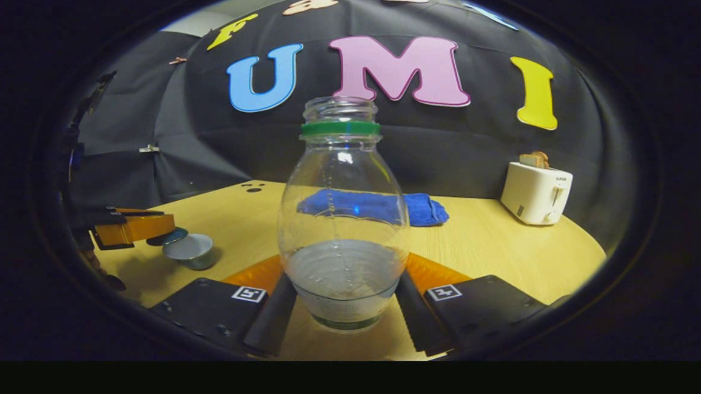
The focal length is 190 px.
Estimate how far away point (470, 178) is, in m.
0.48
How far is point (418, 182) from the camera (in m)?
0.55
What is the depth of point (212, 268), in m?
0.20
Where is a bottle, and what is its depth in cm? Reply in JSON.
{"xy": [344, 226], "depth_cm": 7.6}
